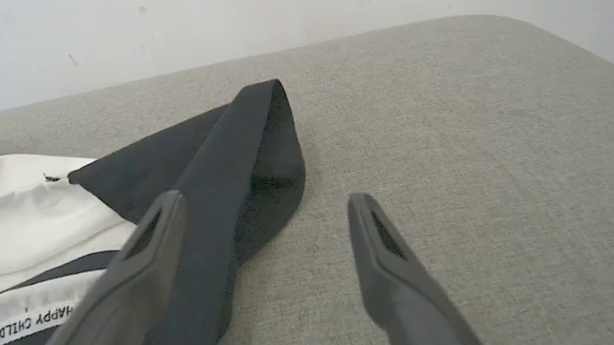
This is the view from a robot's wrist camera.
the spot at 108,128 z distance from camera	13.1 inches
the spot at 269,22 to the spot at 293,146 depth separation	12.2 inches
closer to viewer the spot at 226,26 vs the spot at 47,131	the spot at 47,131
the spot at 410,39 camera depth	16.5 inches
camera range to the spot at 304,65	15.3 inches
